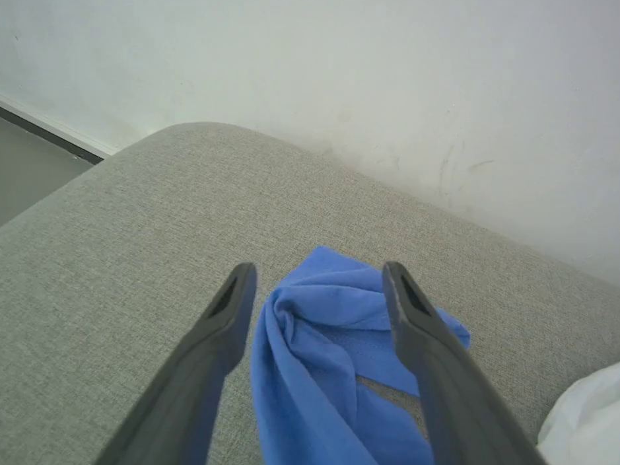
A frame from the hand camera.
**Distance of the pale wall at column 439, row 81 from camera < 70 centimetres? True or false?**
True

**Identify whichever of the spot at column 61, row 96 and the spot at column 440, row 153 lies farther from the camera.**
The spot at column 61, row 96

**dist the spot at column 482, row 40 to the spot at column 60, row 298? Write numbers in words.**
Forty centimetres

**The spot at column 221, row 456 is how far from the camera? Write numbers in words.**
Sixteen centimetres

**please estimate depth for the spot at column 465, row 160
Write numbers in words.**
Thirty-eight centimetres

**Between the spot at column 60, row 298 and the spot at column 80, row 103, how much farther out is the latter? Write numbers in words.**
Fifty-one centimetres

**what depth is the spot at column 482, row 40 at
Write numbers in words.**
Thirty centimetres

